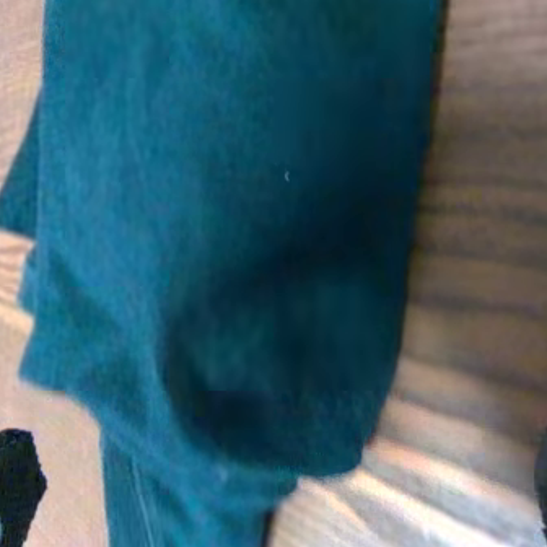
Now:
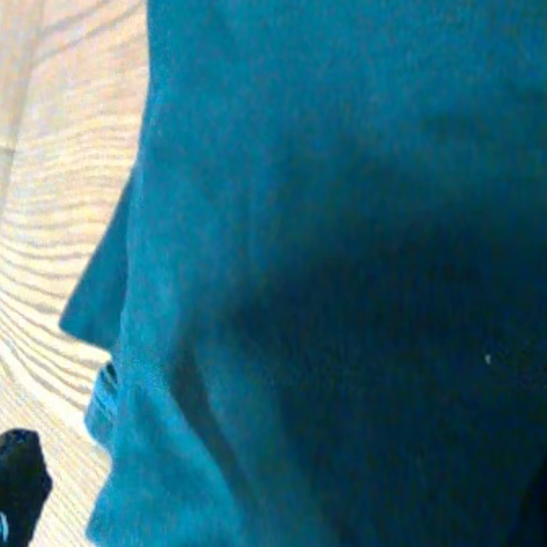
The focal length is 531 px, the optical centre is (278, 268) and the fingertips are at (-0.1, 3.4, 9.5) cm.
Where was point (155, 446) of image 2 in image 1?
[66, 293]
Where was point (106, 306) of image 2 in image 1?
[28, 199]
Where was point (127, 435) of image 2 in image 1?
[45, 293]
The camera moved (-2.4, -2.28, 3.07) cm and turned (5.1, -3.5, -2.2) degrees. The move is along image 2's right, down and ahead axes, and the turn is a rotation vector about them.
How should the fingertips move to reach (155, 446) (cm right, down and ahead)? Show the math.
In image 1: (66, 293)
Lens distortion: small
Without the rotation = (66, 293) rotated by (-5.1, 3.5, 2.2) degrees = (100, 332)
Parallax in y = 332 − 446 = -114 px
Pixels from centre = 332 − 268 = 64 px
Depth = (focal length × move down − pixels from centre × move ahead) / parallax = (531 × (-2.28) − 64 × 3.07) / (-114) = (-1210.68 − 196.48) / (-114) = -1407.16 / (-114) = 12.3 cm
Right of the camera = (x − centre x) × depth / focal length = (155 − 278) × 12.3 / 531 = -2.8 cm
Down from the camera = (y − centre y) × depth / focal length = (446 − 268) × 12.3 / 531 = 4.1 cm
Offset = (right, down, depth) − fingertips = (-2.8, 4.1, 12.3) − (-0.1, 3.4, 9.5) = (-2.7, 0.7, 2.8) cm
Between the fingers? no
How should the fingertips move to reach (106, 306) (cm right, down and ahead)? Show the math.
In image 1: (28, 199)
Lens distortion: small
Without the rotation = (28, 199) rotated by (-5.1, 3.5, 2.2) degrees = (70, 239)
Parallax in y = 239 − 306 = -67 px
Pixels from centre = 239 − 268 = -29 px
Depth = (focal length × move down − pixels from centre × move ahead) / parallax = (531 × (-2.28) − (-29) × 3.07) / (-67) = (-1210.68 − (-89.03)) / (-67) = -1121.65 / (-67) = 16.7 cm
Right of the camera = (x − centre x) × depth / focal length = (106 − 278) × 16.7 / 531 = -5.4 cm
Down from the camera = (y − centre y) × depth / focal length = (306 − 268) × 16.7 / 531 = 1.2 cm
Offset = (right, down, depth) − fingertips = (-5.4, 1.2, 16.7) − (-0.1, 3.4, 9.5) = (-5.3, -2.2, 7.2) cm
Between the fingers? no
